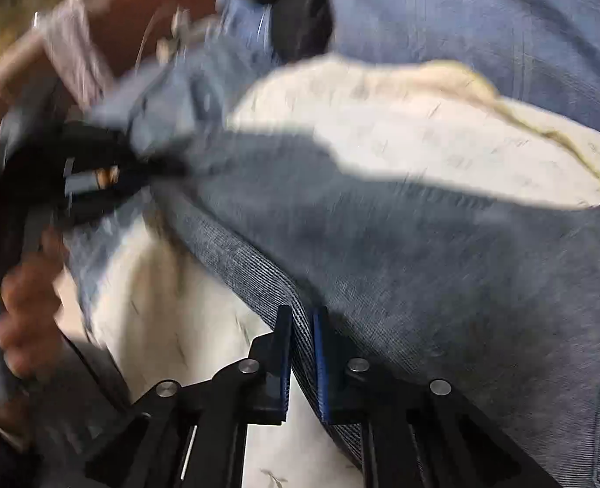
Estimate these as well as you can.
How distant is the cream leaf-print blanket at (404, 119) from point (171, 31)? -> About 0.605 m
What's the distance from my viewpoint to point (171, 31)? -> About 0.447 m
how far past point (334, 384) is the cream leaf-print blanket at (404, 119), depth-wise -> About 0.190 m
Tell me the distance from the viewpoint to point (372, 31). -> About 0.306 m
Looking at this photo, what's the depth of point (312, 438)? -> About 0.123 m
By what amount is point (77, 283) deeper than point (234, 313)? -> About 0.092 m
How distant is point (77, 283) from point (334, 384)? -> About 0.376 m
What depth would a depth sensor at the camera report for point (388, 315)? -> About 0.123 m
